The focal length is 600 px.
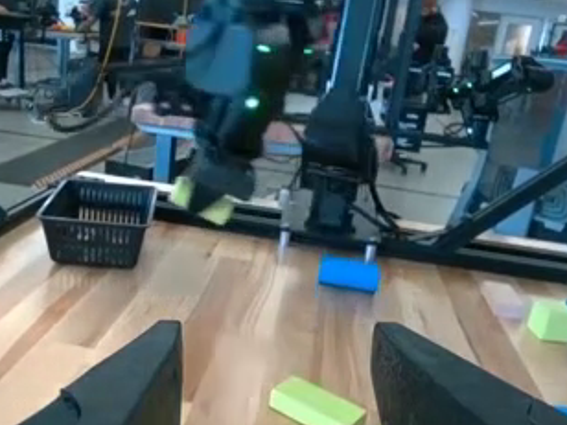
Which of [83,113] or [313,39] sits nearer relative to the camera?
[313,39]

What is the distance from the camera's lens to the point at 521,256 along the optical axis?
0.801 m

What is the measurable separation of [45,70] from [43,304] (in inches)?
180.15

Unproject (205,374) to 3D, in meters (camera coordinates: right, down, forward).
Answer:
(-0.060, 0.124, 0.447)

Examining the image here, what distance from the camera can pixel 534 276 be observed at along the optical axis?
760mm

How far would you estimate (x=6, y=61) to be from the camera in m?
4.512

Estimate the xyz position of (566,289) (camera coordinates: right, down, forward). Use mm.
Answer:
(337, 94, 737)

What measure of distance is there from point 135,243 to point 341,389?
27.3 centimetres

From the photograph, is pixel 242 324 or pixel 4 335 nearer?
pixel 4 335

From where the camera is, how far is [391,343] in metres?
0.099

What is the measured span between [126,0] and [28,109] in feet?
4.328

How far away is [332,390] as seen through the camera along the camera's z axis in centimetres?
45.1

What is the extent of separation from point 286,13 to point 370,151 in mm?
266

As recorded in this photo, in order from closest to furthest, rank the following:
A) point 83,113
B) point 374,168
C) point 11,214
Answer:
point 11,214
point 374,168
point 83,113

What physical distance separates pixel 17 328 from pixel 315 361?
0.246m

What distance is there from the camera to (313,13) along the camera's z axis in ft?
1.587

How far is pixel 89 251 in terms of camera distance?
0.609 meters

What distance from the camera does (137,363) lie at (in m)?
0.083

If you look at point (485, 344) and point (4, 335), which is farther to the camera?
point (485, 344)

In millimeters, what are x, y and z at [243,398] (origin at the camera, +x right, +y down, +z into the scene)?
(-29, 135, 425)

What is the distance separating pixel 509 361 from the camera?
1.769ft

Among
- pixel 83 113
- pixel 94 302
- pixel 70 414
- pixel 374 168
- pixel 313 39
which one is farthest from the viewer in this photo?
pixel 83 113

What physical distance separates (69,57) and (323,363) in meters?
4.238
